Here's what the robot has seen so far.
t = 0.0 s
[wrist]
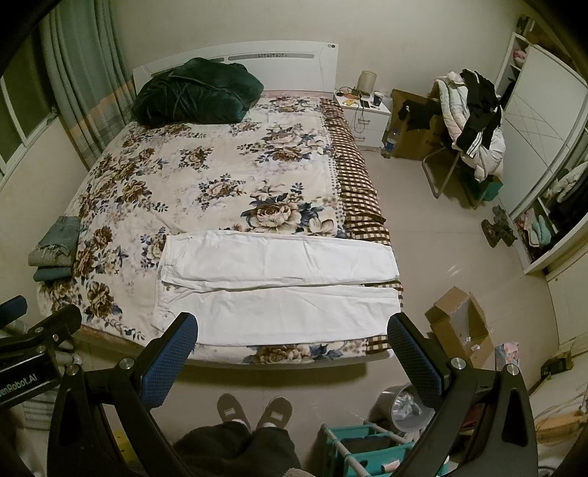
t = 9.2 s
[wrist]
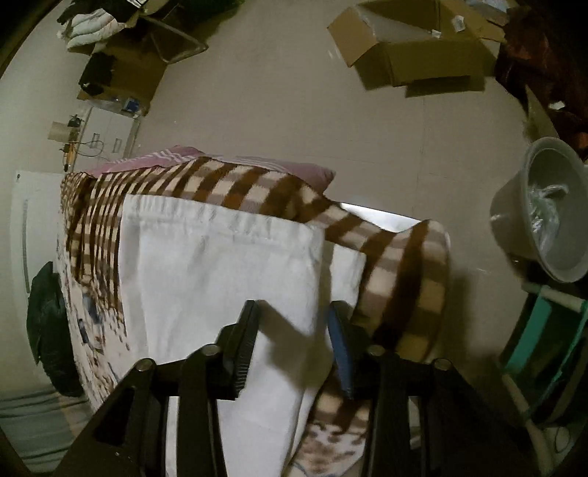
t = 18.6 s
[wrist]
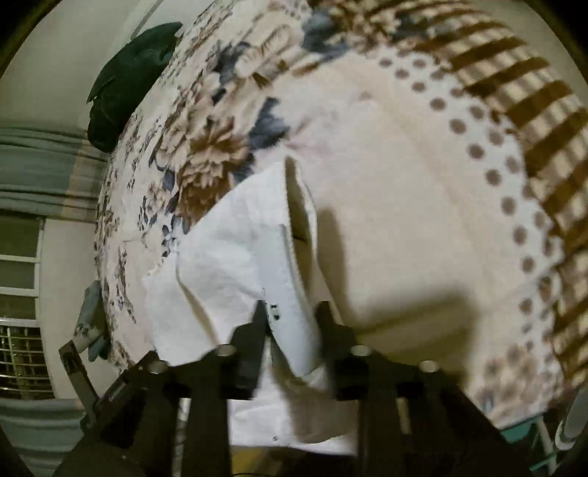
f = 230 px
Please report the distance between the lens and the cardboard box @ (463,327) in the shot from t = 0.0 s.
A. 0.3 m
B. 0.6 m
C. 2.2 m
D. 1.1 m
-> D
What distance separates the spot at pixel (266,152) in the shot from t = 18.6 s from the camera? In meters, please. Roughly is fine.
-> 0.2 m.
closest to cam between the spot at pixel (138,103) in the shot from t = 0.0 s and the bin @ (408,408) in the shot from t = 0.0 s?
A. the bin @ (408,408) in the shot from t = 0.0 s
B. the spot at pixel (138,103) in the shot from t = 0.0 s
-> A
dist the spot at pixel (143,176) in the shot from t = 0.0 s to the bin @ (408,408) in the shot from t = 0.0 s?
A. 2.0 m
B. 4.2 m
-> A
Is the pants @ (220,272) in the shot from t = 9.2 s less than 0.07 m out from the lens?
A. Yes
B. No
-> B
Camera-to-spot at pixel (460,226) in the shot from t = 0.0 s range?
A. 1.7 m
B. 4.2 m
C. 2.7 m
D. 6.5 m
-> A
